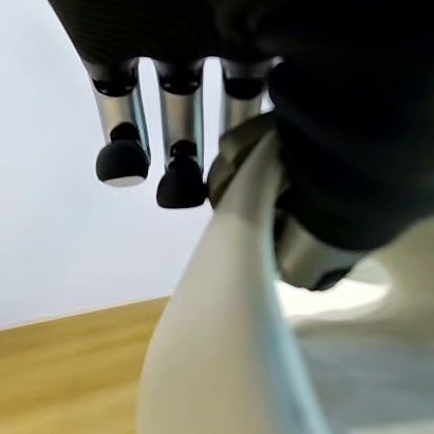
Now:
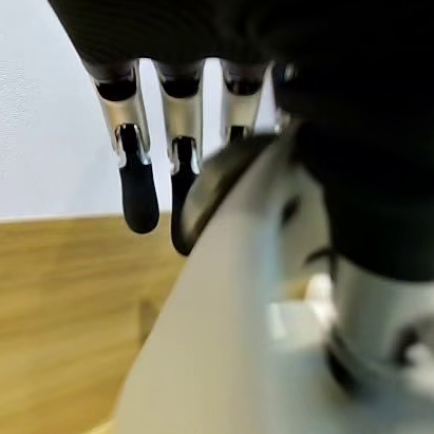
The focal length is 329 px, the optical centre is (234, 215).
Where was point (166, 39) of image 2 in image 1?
on the gripper
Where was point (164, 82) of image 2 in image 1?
on the gripper
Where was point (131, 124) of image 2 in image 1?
on the gripper
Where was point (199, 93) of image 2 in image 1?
on the gripper
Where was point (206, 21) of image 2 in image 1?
on the gripper
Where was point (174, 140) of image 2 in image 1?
on the gripper
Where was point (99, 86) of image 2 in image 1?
on the gripper
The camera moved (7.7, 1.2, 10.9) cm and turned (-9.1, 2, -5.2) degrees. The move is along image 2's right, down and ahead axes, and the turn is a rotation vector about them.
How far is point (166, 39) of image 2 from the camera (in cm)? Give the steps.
In image 1: it moves with the camera, so can't triangulate
Depth by eye ≈ 6.1 cm
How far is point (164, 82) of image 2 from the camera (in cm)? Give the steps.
In image 1: it moves with the camera, so can't triangulate
Depth by eye ≈ 12.7 cm
